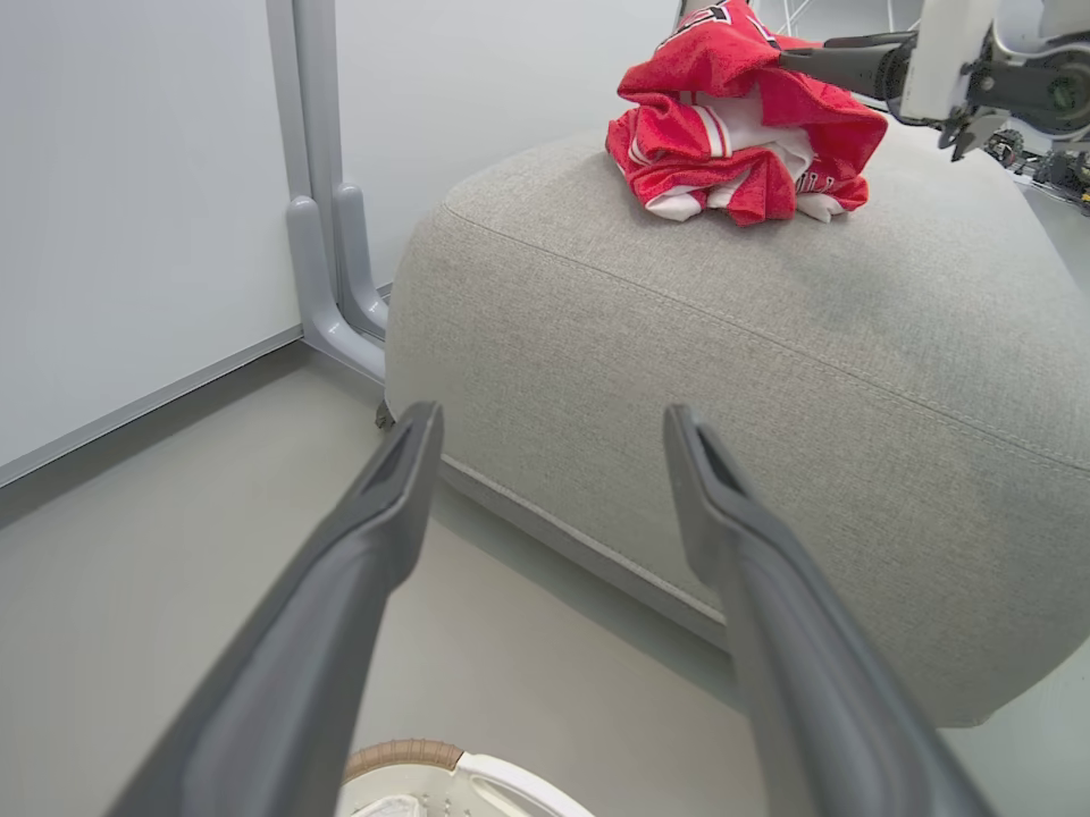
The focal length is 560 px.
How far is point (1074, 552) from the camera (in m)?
0.29
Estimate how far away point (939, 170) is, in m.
0.61
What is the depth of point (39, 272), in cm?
43.1
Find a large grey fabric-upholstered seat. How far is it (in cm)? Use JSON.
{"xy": [774, 373], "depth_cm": 33.7}
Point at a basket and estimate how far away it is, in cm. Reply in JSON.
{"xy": [445, 782], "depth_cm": 29.7}
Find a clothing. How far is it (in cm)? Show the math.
Location: (729, 126)
Edge pixels: (654, 53), (822, 222)
Apparent size = sqrt((822 - 654)^2 + (222 - 53)^2) = 238 px
Physical size ≈ 17.6 cm
Depth = focal length * physical size / apparent size = 560 * 17.6 / 238 = 41.4 cm
